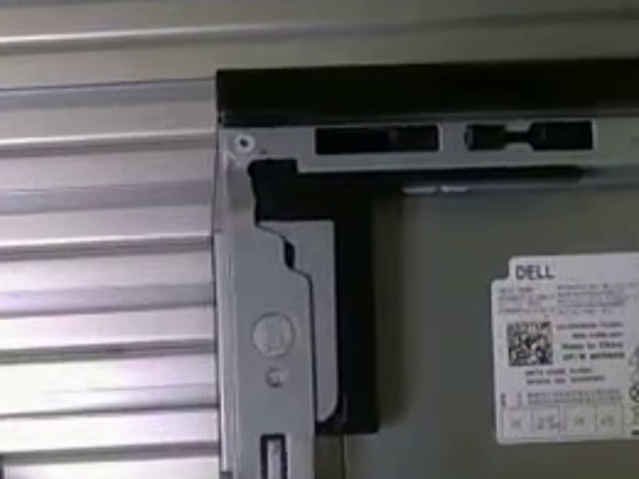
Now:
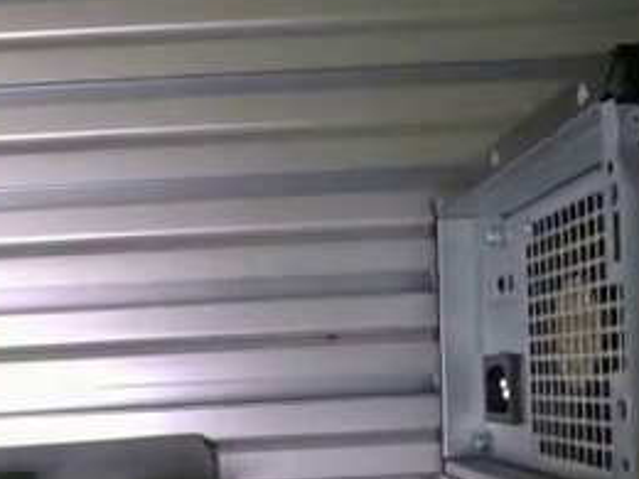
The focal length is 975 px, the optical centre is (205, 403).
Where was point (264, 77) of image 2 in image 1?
[41, 91]
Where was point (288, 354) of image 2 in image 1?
[68, 368]
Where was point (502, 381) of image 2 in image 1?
hidden
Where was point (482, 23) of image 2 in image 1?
[259, 36]
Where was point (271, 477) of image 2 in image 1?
out of view
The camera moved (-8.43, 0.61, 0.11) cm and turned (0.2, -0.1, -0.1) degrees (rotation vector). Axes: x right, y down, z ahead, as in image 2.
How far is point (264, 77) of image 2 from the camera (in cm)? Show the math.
Match in image 1: (41, 91)
Lens distortion: small
Corrected for the turn = (41, 91) rotated by (-0.2, 0.1, 0.1) degrees = (43, 95)
Parallax in x = 43 − 264 = -221 px
Pixels from centre = 43 − 205 = -162 px
Depth = (focal length × move right − pixels from centre × move ahead) ÷ parallax = (975 × (-8.43) − (-162) × 0.11) ÷ (-221) = (-8219.25 − (-17.82)) ÷ (-221) = -8201.43 ÷ (-221) = 37.1 cm
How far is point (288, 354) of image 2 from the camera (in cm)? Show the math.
Match in image 1: (68, 368)
Lens distortion: small
Corrected for the turn = (68, 368) rotated by (-0.2, 0.1, 0.1) degrees = (70, 371)
Parallax in x = 70 − 288 = -218 px
Pixels from centre = 70 − 205 = -135 px
Depth = (focal length × move right − pixels from centre × move ahead) ÷ parallax = (975 × (-8.43) − (-135) × 0.11) ÷ (-218) = (-8219.25 − (-14.85)) ÷ (-218) = -8204.4 ÷ (-218) = 37.6 cm
